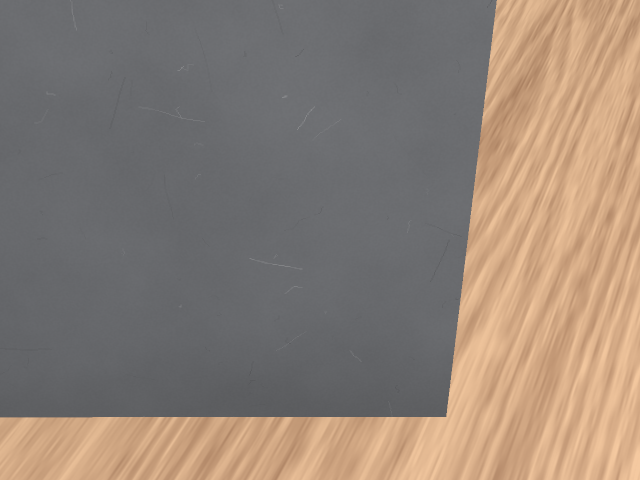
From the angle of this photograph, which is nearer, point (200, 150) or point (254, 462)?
point (200, 150)

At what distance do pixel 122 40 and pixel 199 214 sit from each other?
2.51 inches

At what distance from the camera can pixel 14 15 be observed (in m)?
0.427

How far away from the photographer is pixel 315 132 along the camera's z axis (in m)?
0.454

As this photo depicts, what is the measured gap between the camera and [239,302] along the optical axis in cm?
48.6

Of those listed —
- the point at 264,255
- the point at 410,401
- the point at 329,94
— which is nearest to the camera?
the point at 329,94

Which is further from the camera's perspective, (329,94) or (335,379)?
(335,379)

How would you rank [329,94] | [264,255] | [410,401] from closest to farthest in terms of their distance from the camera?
[329,94], [264,255], [410,401]

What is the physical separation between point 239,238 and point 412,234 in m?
0.055

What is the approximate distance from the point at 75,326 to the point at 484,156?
25.4cm

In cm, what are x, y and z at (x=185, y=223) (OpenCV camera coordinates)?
(-4.2, -0.5, 46.8)

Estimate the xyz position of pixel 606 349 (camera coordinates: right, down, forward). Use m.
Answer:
(0.107, 0.041, 0.556)

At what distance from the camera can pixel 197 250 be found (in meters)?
0.474

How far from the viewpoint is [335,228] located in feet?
1.552

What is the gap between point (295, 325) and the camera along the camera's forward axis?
0.493m

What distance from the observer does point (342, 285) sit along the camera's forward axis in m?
0.485

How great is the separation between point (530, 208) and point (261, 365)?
18.6cm

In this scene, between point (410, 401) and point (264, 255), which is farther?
point (410, 401)

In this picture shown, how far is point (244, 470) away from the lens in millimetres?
489

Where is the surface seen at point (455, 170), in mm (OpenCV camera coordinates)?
(42, -22, 464)

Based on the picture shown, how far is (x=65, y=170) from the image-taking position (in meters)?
0.456

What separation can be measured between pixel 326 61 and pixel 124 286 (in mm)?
102
